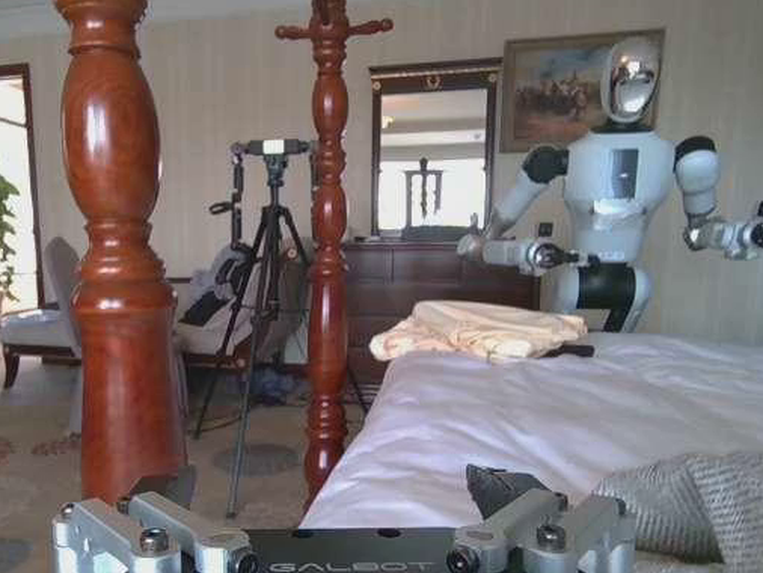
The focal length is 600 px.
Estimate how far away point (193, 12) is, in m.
3.706
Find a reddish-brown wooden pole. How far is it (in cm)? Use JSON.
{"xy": [330, 30], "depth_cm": 126.5}
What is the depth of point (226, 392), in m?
3.422
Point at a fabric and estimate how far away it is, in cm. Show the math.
Pixel: (490, 332)
Endpoints: (389, 330), (585, 330)
Span in the image = 585 - 389 = 196 px
Actual span ~ 46.8 cm
Depth = focal length * actual span / span in the image = 600 * 46.8 / 196 = 143.3 cm
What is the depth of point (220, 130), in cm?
378.7
